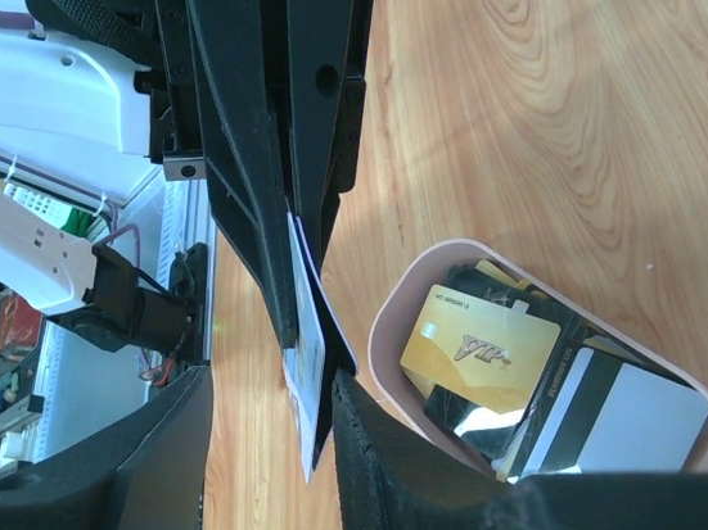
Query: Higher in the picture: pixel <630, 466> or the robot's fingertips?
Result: the robot's fingertips
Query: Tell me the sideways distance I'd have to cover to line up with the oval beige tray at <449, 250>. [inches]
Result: 3.9in to the right
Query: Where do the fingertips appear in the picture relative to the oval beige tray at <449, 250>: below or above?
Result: below
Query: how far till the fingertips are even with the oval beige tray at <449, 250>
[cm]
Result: 15.2cm
